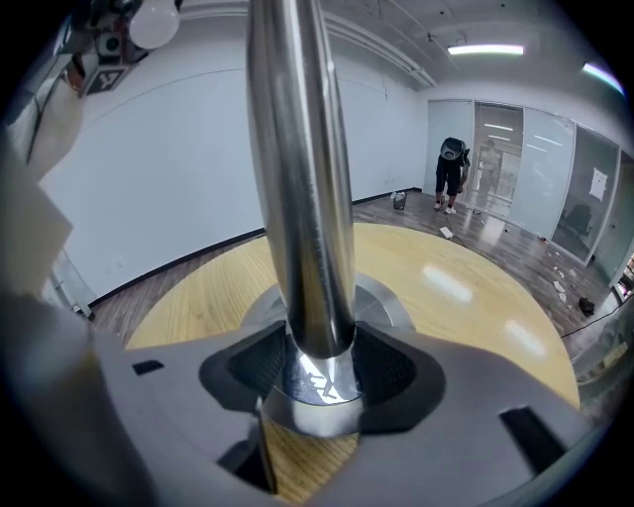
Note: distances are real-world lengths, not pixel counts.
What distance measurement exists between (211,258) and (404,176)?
4066 mm

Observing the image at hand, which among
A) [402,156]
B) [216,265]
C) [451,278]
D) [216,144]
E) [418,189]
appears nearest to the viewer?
[451,278]

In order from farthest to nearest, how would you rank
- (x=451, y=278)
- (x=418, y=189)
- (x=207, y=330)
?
(x=418, y=189)
(x=451, y=278)
(x=207, y=330)

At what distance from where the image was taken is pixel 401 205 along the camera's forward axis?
2.308 m

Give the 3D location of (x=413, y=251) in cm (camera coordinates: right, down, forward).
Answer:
(17.1, 0.1, 24.2)

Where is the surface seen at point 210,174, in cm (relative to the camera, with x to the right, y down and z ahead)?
(-125.0, -87.9, 141.2)

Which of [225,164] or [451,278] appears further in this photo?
[225,164]

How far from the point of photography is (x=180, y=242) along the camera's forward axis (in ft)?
4.945

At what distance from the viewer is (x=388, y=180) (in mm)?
2843

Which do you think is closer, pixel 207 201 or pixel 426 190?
pixel 207 201

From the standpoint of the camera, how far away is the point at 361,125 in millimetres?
2041

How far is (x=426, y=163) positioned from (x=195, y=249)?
5047 millimetres

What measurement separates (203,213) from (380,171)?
121.05 inches

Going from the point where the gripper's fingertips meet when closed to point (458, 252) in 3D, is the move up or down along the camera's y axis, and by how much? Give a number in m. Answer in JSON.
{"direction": "up", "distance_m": 0.050}

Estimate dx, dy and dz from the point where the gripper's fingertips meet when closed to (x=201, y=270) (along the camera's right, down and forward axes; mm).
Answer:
(-215, -14, 136)

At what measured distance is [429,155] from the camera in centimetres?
284.6

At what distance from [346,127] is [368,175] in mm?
948

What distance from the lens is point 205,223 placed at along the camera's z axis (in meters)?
1.600

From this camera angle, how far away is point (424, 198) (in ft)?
9.437

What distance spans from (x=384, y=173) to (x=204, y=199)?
3130mm

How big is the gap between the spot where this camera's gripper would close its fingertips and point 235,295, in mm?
137

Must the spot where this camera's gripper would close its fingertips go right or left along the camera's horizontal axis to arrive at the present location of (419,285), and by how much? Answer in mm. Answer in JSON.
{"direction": "right", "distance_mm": 148}

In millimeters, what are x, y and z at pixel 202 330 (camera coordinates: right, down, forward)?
(-140, 97, 142)

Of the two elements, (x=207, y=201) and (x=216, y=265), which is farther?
(x=207, y=201)

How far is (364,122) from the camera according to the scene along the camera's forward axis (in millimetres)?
2036

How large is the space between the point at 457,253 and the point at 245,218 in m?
2.084

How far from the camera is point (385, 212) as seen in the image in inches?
90.13
